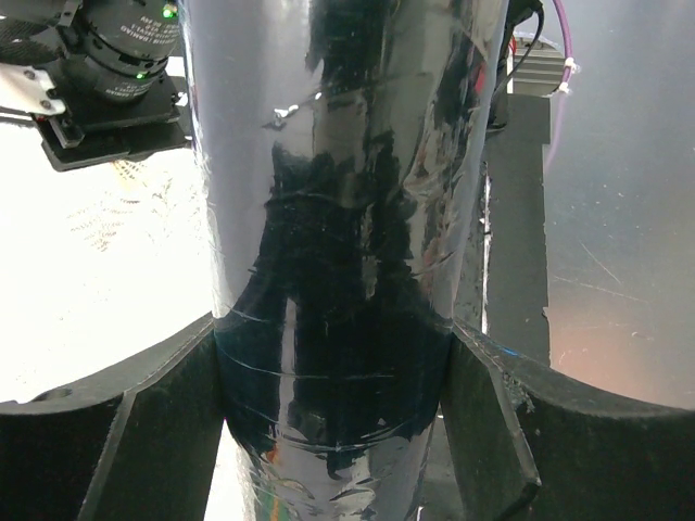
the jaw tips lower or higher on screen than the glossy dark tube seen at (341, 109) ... lower
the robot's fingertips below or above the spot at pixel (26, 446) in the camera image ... above
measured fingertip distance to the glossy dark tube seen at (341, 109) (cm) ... 9
